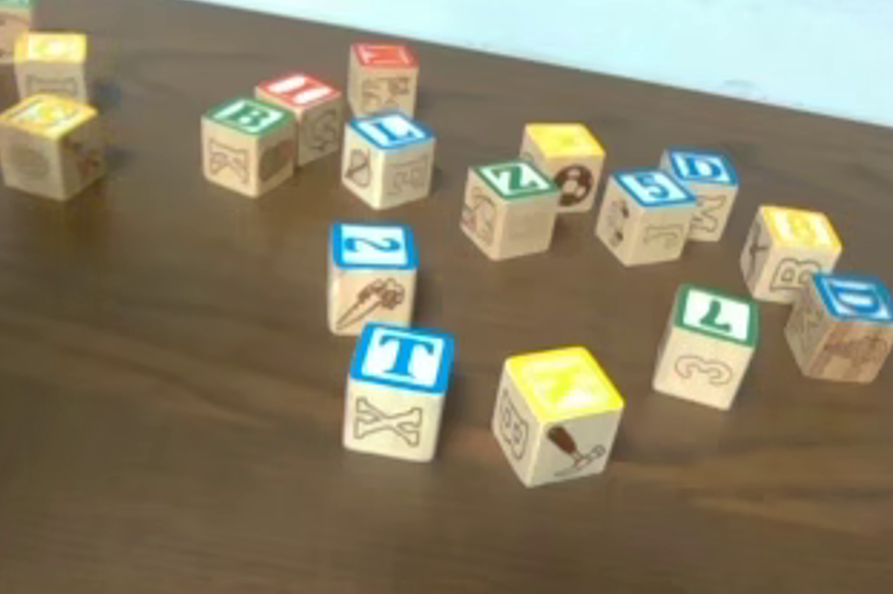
Query: Jaw opening for the block at pixel (555, 403)? (in inches)
Result: 1.6 inches.
